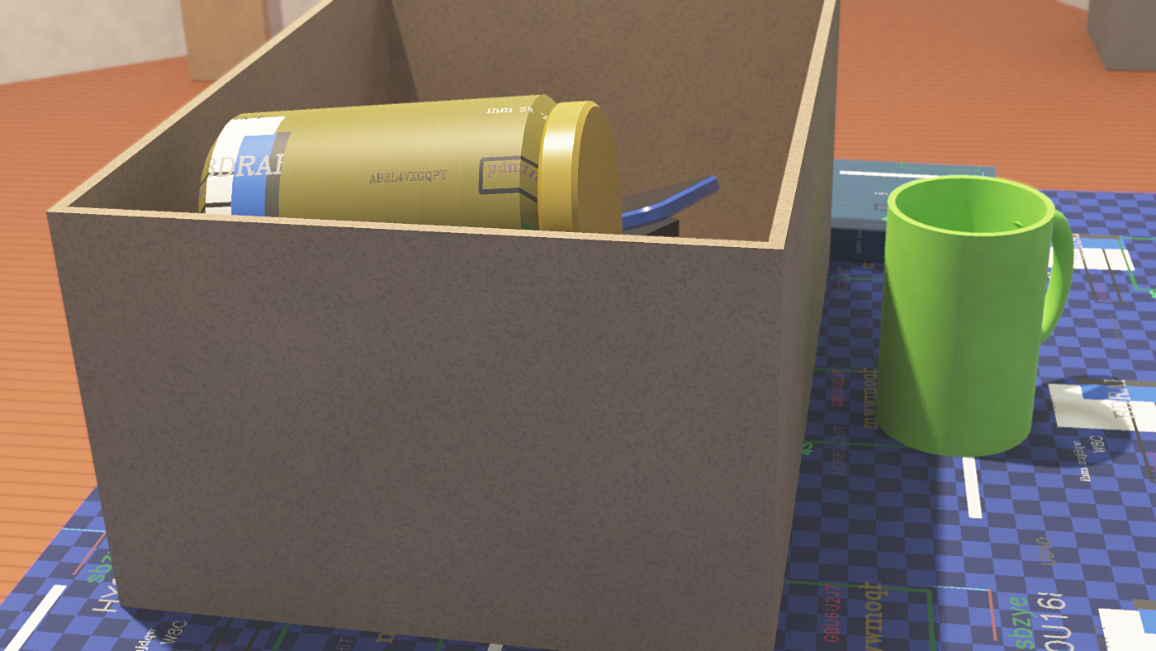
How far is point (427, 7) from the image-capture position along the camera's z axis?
0.90 m

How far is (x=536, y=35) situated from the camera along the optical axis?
89.5cm

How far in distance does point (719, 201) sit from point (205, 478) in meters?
0.41

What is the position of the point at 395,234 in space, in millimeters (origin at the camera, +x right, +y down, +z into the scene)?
(-62, -31, 542)

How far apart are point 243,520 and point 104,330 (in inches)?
3.52

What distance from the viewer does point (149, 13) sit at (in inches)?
147.78

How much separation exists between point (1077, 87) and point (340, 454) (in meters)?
3.11

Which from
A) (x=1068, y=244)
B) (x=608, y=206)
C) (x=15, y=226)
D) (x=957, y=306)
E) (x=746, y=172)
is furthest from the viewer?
(x=15, y=226)

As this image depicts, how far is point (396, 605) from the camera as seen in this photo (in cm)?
61.2

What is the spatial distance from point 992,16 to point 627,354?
3620 mm

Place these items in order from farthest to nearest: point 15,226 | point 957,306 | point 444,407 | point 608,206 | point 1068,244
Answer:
1. point 15,226
2. point 1068,244
3. point 957,306
4. point 608,206
5. point 444,407

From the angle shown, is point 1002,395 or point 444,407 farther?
point 1002,395

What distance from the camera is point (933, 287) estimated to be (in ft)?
2.28

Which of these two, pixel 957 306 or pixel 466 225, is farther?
pixel 957 306

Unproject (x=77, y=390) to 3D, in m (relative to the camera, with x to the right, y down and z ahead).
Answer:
(-0.720, 0.093, 2.298)

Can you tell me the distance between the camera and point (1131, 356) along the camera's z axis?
0.81 metres

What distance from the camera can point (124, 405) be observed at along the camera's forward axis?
0.60 m

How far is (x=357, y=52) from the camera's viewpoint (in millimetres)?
865

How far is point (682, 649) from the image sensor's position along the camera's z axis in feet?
1.95

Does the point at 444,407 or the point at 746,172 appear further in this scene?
the point at 746,172

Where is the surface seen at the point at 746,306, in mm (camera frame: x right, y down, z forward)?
(56, -6, 528)

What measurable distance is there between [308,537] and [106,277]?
123mm

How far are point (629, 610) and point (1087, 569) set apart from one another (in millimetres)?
193
